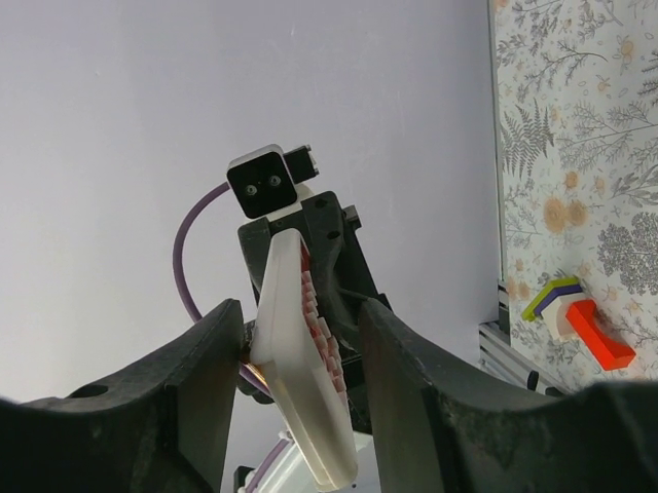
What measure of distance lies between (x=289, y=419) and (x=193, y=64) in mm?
666

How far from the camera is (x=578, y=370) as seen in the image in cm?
56.2

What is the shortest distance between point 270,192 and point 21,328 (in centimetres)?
63.1

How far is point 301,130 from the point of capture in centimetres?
71.5

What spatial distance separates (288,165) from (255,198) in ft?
0.106

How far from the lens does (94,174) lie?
674 millimetres

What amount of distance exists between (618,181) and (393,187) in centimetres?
35.1

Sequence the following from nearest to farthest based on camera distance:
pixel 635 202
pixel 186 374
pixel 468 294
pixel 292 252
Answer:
pixel 186 374, pixel 292 252, pixel 635 202, pixel 468 294

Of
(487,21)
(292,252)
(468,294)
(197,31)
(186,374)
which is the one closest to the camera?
(186,374)

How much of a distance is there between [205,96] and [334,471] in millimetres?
658

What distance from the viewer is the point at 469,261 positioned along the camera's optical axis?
0.803m

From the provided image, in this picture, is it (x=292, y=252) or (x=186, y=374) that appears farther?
(x=292, y=252)

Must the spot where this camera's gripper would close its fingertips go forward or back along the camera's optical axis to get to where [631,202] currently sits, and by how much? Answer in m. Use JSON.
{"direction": "forward", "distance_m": 0.297}

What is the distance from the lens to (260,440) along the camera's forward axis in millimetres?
796

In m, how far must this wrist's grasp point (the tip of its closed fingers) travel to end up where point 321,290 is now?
0.052

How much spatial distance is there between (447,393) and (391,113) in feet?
2.331

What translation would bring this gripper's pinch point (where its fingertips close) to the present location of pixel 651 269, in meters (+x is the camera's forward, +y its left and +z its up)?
(0.285, -0.313, -0.002)

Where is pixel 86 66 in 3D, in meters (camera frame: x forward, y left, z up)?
(0.645, 0.363, 0.270)

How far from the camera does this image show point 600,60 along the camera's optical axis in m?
0.456

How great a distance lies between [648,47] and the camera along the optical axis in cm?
40.3

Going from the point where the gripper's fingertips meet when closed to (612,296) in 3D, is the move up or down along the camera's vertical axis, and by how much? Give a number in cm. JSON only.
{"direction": "down", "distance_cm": 3.4}

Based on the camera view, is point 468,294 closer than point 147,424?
No

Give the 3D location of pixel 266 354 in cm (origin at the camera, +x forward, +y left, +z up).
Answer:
(12.3, 1.7, -3.0)

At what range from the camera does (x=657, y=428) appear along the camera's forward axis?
0.033m

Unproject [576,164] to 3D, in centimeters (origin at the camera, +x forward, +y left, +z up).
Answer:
(51.5, -27.8, 9.2)

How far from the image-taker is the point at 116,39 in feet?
2.118

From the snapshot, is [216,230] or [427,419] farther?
[216,230]
